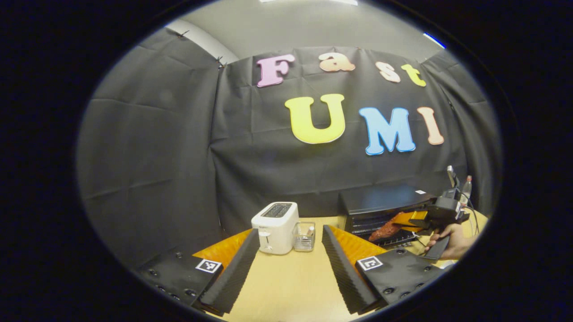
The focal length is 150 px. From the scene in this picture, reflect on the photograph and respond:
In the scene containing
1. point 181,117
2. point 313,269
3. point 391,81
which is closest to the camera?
point 313,269

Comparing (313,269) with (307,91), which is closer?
(313,269)

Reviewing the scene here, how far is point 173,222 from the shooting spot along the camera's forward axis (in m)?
0.47

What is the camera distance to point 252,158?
33.30 inches

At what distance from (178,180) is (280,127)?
0.66 metres

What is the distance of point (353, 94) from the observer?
0.75 m

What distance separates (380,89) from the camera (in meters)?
0.70

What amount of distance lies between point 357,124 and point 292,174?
50.9cm

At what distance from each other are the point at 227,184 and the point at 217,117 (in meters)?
0.52

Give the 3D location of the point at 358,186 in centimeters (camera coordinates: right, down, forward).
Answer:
(40.6, 14.9, 73.8)

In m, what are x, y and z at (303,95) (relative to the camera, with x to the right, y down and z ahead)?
(0.103, -0.493, 0.819)

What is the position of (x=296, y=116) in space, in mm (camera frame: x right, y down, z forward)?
(53, -320, 811)

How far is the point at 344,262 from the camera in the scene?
0.225ft

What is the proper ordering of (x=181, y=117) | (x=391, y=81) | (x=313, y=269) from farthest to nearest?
(x=391, y=81), (x=181, y=117), (x=313, y=269)

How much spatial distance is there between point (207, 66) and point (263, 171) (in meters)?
1.11

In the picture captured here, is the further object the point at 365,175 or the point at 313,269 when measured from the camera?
the point at 365,175

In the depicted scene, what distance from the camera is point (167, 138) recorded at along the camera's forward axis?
51.0cm

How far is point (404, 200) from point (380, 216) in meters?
0.12

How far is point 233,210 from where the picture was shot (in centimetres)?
87.0

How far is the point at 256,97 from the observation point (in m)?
0.88

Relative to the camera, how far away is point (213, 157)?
82.9 centimetres

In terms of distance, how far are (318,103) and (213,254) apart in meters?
0.92
